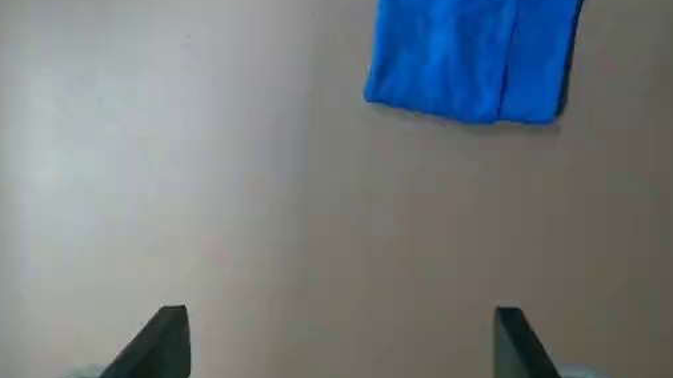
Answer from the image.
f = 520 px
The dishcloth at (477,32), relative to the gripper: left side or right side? right
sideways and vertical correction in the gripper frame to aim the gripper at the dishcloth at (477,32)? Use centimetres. 10 right / 11 up
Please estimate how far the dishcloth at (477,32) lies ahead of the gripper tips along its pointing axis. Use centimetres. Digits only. 31
